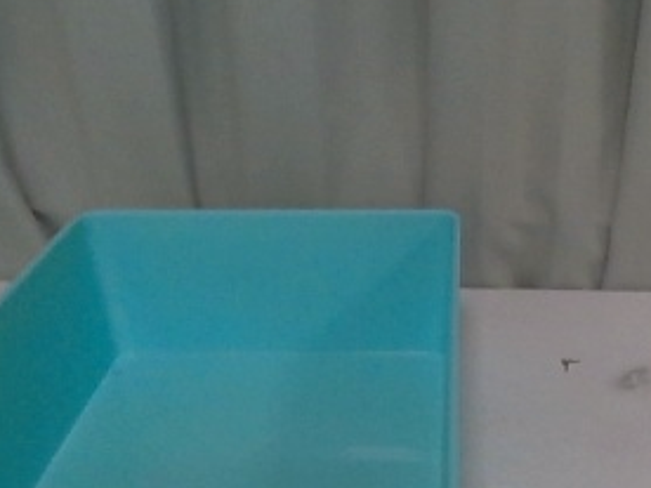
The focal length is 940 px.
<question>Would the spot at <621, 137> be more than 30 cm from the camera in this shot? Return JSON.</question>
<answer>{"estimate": true}</answer>
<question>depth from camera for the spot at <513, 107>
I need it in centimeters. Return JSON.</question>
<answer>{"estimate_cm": 60.5}</answer>
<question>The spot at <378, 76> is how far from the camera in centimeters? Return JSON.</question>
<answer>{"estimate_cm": 61.4}</answer>
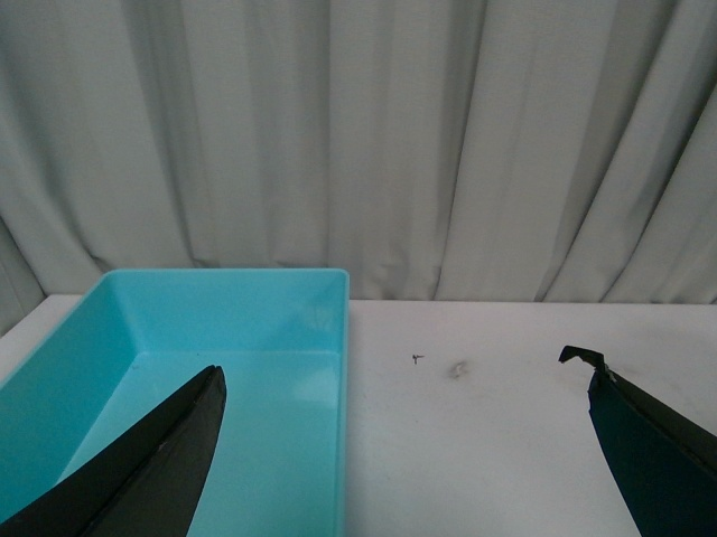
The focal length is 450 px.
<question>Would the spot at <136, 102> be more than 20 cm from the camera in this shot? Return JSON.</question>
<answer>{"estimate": true}</answer>
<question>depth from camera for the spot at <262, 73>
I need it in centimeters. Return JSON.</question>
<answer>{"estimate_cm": 41.6}</answer>
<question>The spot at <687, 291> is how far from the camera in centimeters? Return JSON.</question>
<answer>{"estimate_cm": 57.9}</answer>
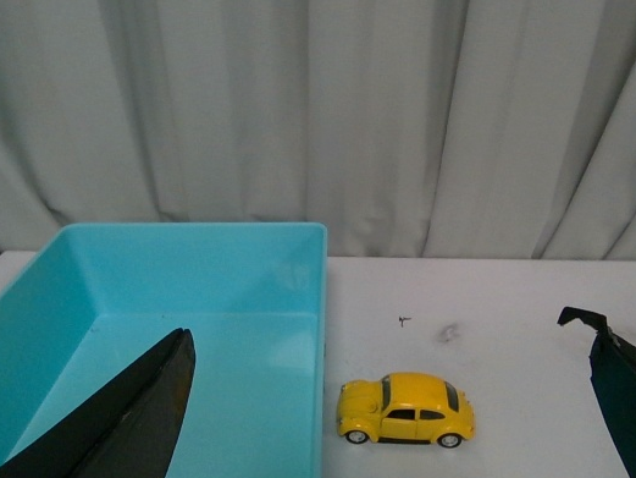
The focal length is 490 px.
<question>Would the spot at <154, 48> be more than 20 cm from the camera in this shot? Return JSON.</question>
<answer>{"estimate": true}</answer>
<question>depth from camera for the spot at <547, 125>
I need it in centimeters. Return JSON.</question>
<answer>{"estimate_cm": 45.7}</answer>
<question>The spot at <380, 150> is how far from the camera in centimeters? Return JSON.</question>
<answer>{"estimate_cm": 48.7}</answer>
